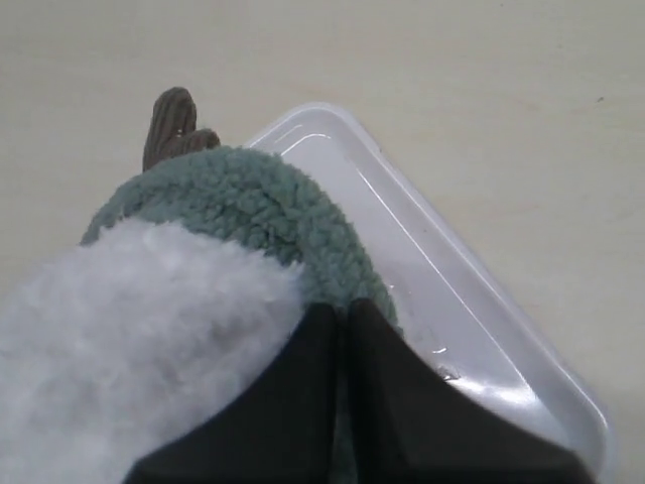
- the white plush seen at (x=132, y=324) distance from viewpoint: 11.7 centimetres
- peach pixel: no peach visible
